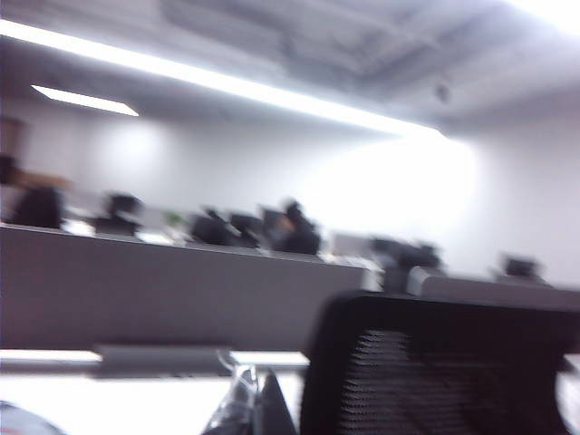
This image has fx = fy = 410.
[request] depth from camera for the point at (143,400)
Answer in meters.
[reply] 1.0
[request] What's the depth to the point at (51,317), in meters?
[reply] 1.1
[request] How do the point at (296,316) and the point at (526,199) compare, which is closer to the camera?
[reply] point at (296,316)
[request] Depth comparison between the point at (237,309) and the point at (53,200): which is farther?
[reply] point at (53,200)
